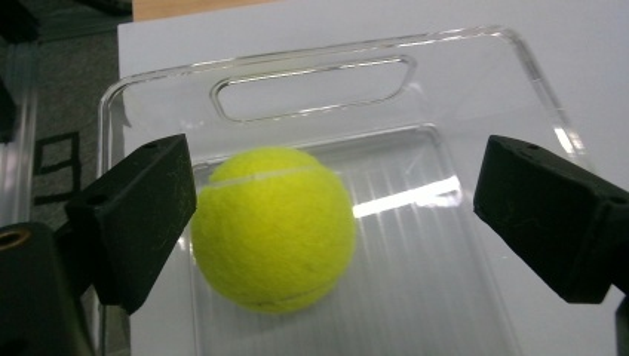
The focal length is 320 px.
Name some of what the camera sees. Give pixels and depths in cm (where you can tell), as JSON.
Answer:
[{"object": "clear plastic tray", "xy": [476, 89]}, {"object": "yellow tennis ball", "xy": [270, 226], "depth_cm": 10.6}]

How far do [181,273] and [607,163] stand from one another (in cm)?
24.8

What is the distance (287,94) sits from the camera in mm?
201

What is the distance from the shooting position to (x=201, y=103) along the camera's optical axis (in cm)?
13.7

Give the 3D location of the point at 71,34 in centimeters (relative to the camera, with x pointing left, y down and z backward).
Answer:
(78.0, -46.2, -103.1)

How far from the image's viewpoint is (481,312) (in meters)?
0.160

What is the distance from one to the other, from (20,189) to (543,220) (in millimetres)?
1152

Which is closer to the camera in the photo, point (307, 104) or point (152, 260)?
point (152, 260)

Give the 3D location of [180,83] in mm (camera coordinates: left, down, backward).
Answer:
(51, -36, -122)

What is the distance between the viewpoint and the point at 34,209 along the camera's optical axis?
2.786 ft

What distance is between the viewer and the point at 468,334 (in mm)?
156

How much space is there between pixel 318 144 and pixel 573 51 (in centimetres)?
18.8

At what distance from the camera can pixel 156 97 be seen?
0.127 m

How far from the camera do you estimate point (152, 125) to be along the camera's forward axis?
14.6cm

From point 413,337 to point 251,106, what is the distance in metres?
0.155

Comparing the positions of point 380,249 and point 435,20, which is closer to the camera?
point 380,249

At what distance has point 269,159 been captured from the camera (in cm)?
11.8

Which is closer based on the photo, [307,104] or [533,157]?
[533,157]
